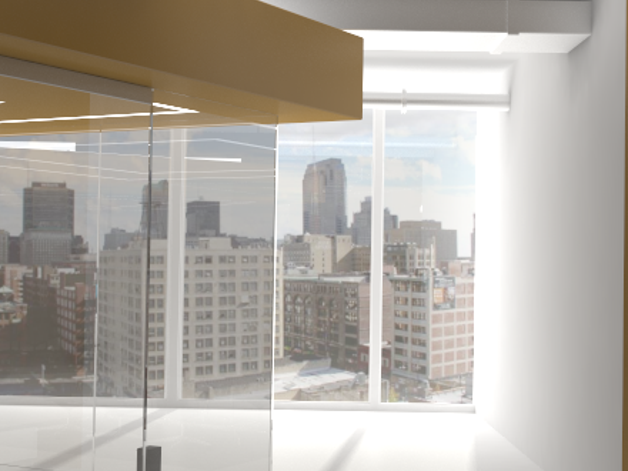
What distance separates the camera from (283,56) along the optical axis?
31.5ft

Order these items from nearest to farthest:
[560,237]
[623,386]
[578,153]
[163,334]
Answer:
[163,334] < [623,386] < [578,153] < [560,237]

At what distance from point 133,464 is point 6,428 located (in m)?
1.34

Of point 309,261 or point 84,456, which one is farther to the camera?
point 309,261

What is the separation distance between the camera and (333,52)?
10289 millimetres

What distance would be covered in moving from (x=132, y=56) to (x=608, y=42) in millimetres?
4396

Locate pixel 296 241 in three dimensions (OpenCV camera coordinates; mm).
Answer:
(-254, 89, 17936)

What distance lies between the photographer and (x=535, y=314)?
13.5m

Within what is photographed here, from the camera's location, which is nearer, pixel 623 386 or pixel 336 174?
pixel 623 386

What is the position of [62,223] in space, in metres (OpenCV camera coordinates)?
(-1.63, -0.08, 8.15)

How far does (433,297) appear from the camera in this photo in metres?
17.9

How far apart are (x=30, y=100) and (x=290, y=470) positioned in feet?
19.4

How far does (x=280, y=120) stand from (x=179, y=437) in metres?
3.04

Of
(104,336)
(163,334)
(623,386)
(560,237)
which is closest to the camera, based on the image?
(104,336)

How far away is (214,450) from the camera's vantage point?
969 centimetres

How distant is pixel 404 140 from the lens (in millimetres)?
17982

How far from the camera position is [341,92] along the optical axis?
10415 mm

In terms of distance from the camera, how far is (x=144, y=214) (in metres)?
8.92

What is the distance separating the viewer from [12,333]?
25.4 ft

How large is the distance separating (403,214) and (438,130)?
1.30m

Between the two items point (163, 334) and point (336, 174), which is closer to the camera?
point (163, 334)

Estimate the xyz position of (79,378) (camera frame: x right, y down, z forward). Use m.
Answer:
(-1.54, 0.94, 8.31)

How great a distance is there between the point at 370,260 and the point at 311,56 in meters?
8.20
